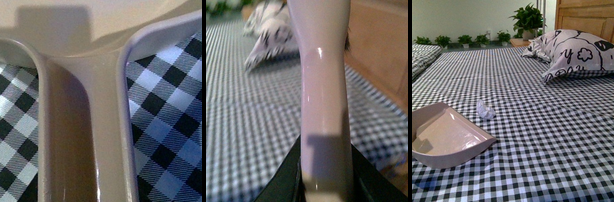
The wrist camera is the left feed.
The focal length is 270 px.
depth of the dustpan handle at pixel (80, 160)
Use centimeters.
9.3 centimeters

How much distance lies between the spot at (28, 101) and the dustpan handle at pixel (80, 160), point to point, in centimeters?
7.4 centimeters

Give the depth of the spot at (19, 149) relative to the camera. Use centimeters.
14.6 centimeters

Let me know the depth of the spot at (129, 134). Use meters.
0.084 meters

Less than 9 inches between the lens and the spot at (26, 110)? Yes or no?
Yes

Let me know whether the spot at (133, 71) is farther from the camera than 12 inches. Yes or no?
No

